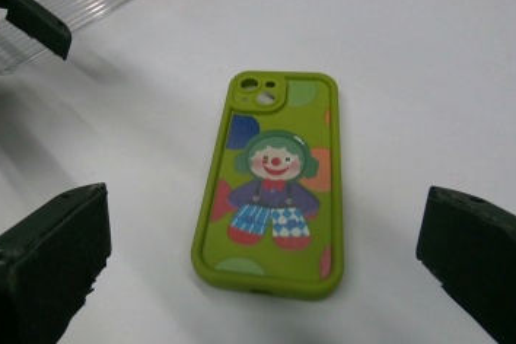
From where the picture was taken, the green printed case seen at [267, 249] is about 0.158 metres away.
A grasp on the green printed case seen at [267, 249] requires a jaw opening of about 0.074 metres.
